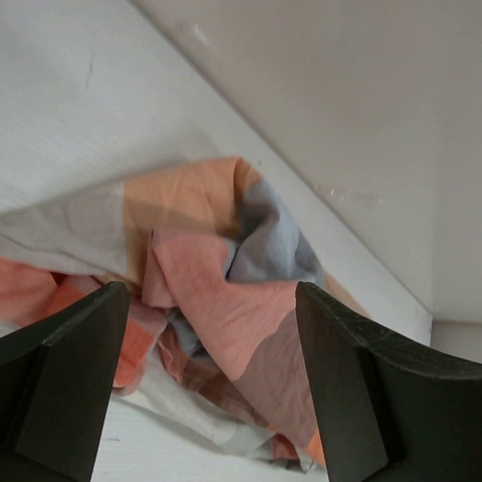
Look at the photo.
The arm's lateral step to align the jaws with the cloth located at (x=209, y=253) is 3 mm left.
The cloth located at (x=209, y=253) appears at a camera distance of 230 mm.
